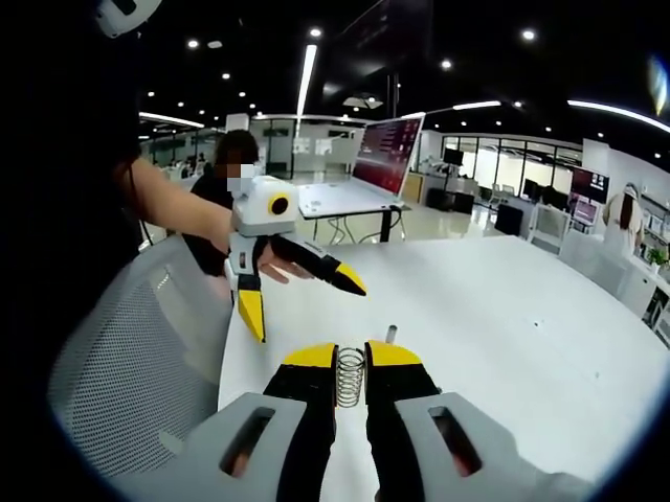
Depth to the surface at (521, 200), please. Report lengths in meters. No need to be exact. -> 3.4
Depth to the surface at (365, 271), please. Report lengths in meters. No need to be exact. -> 0.5
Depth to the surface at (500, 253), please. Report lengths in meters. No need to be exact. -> 0.7
